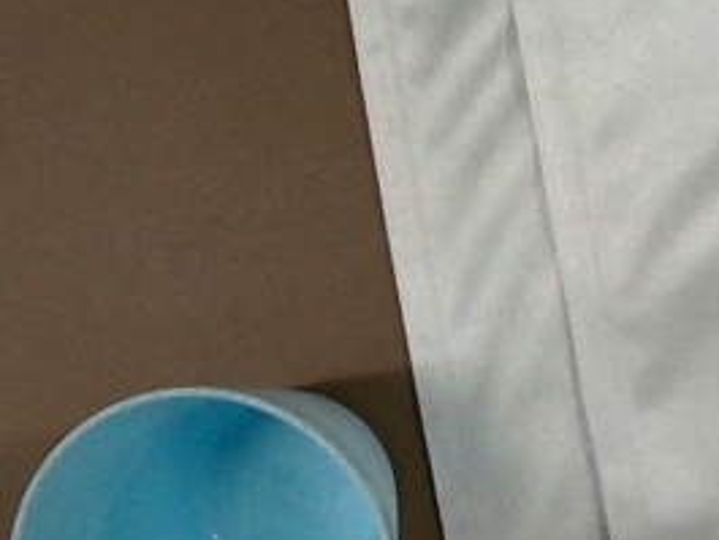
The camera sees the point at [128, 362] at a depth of 29.5 cm.
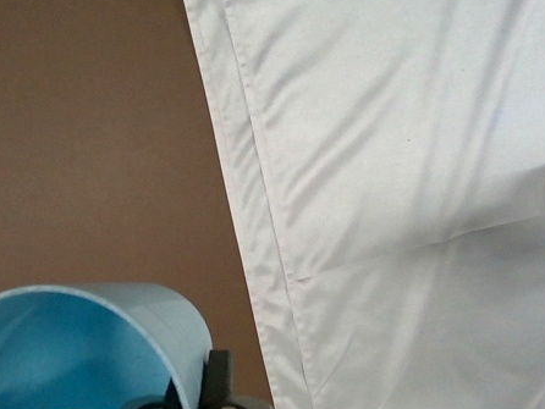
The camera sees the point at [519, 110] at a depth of 51.6 cm.
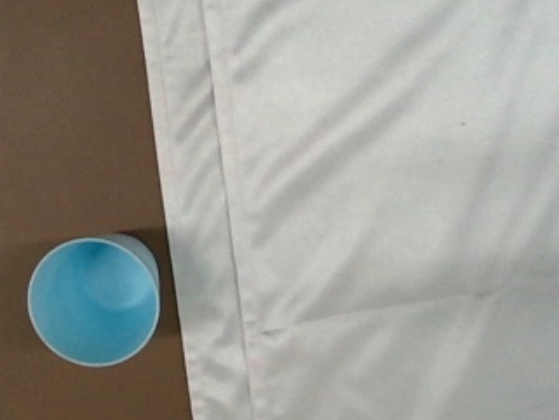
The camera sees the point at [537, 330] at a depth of 48.0 cm.
